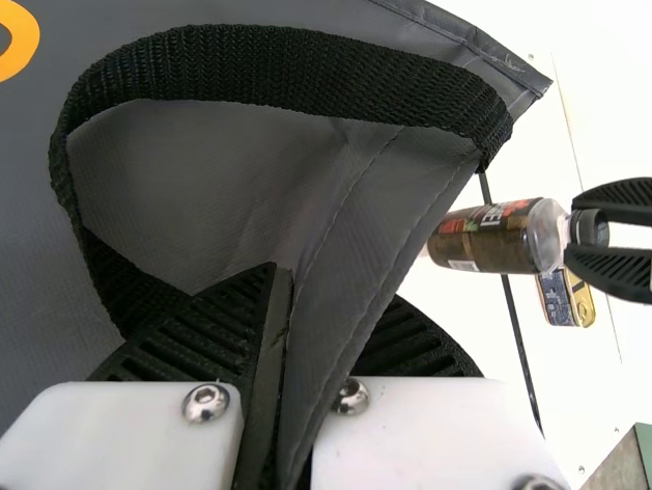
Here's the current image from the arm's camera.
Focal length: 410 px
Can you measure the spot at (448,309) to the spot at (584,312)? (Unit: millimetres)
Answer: Roughly 249 millimetres.
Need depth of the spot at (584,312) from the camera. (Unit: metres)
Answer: About 0.584 metres.
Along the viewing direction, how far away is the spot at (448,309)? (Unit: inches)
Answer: Depth: 19.2 inches.
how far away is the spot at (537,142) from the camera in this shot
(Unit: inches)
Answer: The camera is 26.0 inches from the spot at (537,142).
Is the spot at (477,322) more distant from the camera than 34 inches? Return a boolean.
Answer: false
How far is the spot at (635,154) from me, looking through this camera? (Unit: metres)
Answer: I'd estimate 0.664 metres.
